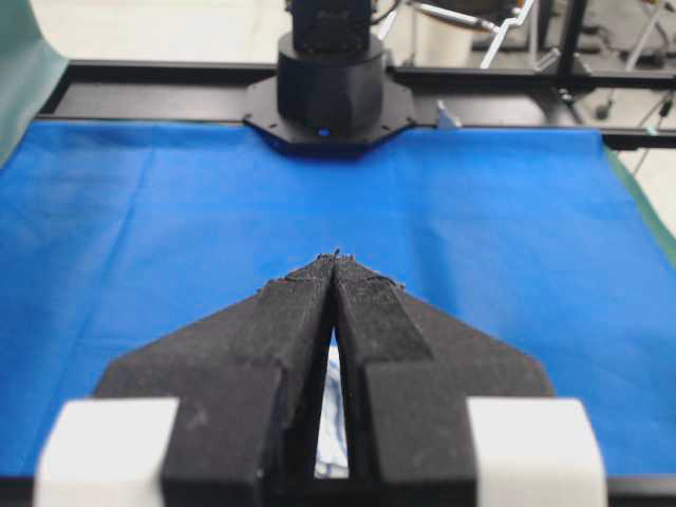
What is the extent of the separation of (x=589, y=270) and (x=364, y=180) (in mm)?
240

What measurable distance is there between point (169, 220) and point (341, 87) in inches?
9.44

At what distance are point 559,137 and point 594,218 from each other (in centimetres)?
14.8

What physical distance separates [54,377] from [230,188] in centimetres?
60.3

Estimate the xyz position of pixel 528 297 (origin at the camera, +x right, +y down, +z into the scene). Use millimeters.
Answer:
(38, 9, 126)

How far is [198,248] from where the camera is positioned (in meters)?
0.61

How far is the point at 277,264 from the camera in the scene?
1.951 feet

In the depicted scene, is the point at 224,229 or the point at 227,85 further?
the point at 227,85

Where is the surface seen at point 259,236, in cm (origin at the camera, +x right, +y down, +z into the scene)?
(-6.3, -1.1, 63.2)

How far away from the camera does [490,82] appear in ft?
3.13

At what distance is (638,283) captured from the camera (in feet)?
1.95

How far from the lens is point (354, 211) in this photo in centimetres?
66.5

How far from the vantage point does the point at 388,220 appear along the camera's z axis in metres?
0.66

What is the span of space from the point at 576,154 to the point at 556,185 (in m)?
0.07

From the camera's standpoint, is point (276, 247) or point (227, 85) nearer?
point (276, 247)

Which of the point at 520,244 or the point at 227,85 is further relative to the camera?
the point at 227,85

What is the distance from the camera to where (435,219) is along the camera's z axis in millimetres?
660

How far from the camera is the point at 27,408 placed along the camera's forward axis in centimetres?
9.0

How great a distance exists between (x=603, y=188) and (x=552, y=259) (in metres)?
0.14

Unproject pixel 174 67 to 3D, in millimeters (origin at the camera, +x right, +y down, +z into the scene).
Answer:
(-209, -249, 927)

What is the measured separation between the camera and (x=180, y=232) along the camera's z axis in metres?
0.63
